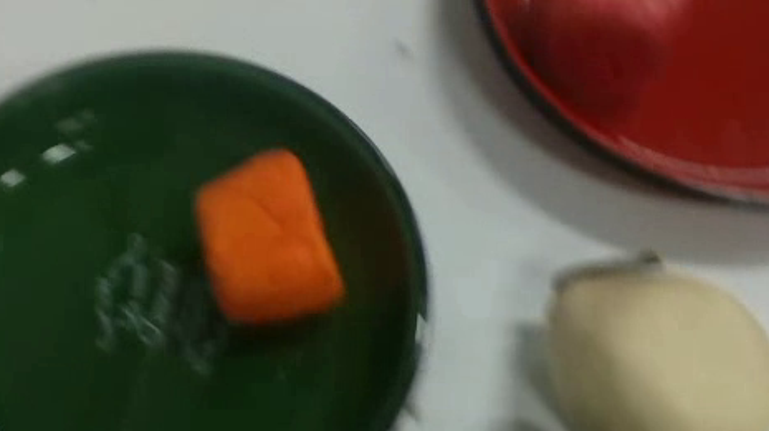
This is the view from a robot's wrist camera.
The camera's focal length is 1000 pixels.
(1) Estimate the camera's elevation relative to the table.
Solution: 0.401 m.
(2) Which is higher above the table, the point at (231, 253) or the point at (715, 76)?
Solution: The point at (231, 253).
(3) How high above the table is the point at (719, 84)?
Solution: 0.000 m.
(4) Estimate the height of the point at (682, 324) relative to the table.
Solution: 0.061 m.
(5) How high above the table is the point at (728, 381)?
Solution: 0.061 m.
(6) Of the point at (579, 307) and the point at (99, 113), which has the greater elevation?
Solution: The point at (579, 307).
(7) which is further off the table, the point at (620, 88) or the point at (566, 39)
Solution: The point at (566, 39).
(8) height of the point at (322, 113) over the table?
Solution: 0.030 m.
